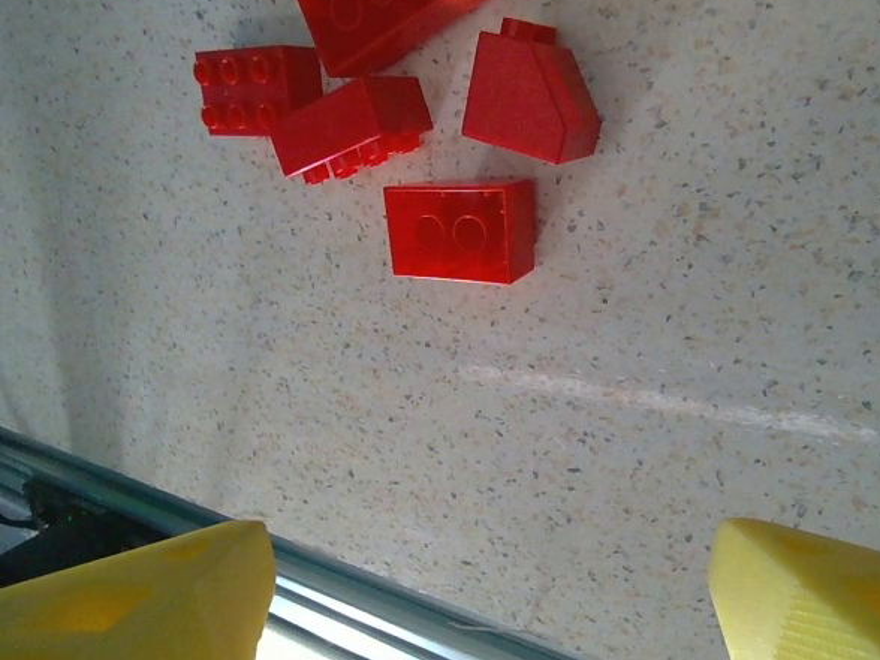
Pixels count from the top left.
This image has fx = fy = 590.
Input: Once the picture is rotated 180 degrees, which would have the smaller top-origin y pixel value, the small red lego seen at <464, 231> or the bigger red lego seen at <374, 118>?
[A] the small red lego
[B] the bigger red lego
Output: A
Input: If the photo is revealed on screen with a downward wipe, which of the bigger red lego seen at <374, 118> or the small red lego seen at <464, 231> shows up first?
[A] the bigger red lego
[B] the small red lego
Output: A
